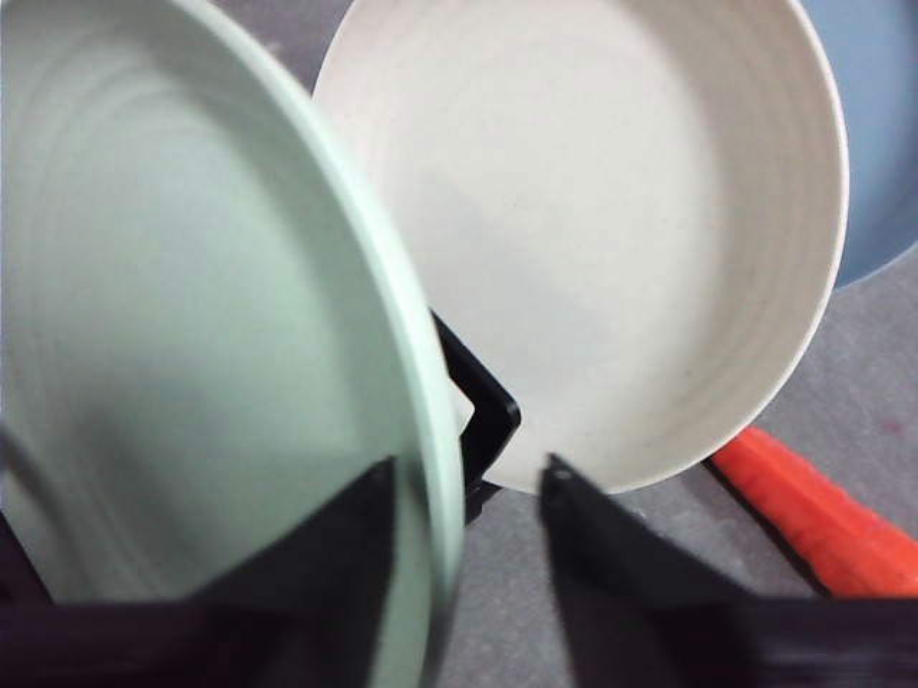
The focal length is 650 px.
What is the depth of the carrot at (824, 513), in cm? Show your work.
True span ≈ 3.3 cm
Edges: (797, 551), (842, 489)
Apparent span = √((842 − 797)² + (551 − 489)²) = 77 px
Distance from the camera = focal length × true span / apparent span = 650 × 3.3 / 77 = 27.9 cm
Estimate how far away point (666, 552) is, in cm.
9.1
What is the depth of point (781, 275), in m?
0.19
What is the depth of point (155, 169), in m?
0.15
